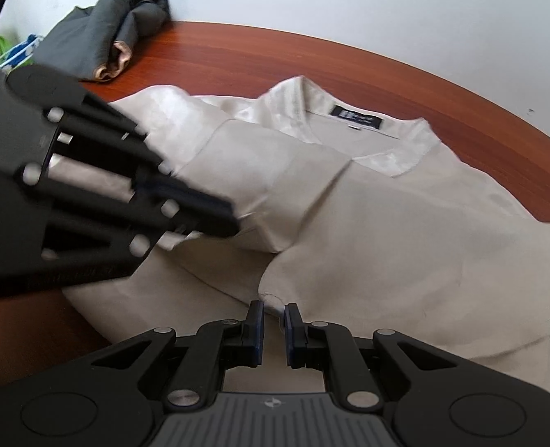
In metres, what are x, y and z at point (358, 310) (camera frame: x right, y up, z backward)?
(0.050, -0.052, -0.174)

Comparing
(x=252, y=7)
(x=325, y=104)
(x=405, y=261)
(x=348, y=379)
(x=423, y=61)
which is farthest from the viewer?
(x=252, y=7)

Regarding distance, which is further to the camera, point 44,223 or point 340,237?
point 340,237

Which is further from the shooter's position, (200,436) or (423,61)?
(423,61)

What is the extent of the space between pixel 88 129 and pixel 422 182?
247 mm

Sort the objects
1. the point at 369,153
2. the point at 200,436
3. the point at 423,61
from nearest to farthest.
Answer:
the point at 200,436
the point at 369,153
the point at 423,61

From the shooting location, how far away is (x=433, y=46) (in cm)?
34.1

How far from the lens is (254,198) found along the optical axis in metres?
0.223

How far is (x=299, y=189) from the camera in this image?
21.5 centimetres

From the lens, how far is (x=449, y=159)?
9.72 inches

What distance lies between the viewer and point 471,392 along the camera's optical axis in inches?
1.90

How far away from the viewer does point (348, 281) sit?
0.184 m

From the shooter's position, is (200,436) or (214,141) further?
(214,141)

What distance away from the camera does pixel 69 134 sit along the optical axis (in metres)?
0.111

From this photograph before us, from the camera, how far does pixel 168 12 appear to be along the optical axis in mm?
545

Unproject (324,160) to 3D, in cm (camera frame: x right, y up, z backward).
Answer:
(3.7, 4.7, -22.5)

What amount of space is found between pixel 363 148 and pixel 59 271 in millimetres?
264

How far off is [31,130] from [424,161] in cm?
28.6

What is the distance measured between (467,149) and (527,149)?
0.374 ft

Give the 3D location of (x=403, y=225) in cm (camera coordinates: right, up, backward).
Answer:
(9.1, -0.1, -20.4)

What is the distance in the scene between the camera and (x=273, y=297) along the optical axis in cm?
16.4

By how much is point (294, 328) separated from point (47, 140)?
12.3cm

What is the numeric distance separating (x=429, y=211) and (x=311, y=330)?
152 millimetres
